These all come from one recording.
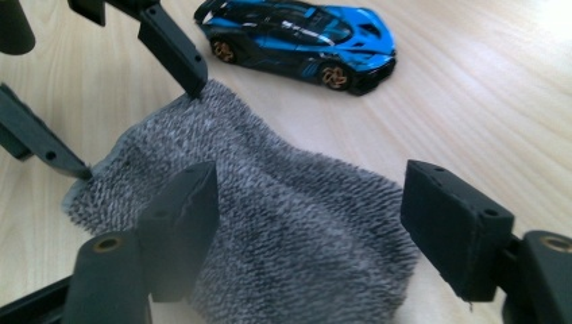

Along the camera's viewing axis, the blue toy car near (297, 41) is 20 centimetres out.
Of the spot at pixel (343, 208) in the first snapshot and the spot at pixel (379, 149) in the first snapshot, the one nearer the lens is the spot at pixel (343, 208) in the first snapshot.
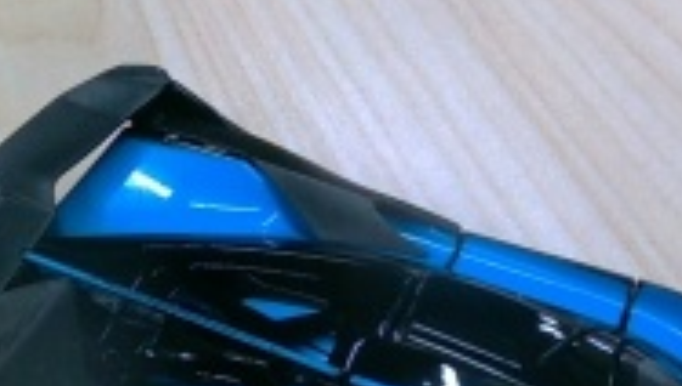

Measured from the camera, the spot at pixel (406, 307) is 9 centimetres away.
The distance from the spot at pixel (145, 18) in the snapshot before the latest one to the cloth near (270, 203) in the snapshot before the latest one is 10 centimetres.
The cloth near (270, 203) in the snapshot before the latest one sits 10 centimetres from the camera.
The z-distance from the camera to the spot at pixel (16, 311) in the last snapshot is 8 centimetres.
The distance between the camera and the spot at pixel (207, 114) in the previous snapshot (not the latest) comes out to 13 centimetres.
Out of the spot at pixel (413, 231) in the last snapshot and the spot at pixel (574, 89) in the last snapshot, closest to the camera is the spot at pixel (413, 231) in the last snapshot.
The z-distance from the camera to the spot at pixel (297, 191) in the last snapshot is 11 centimetres.
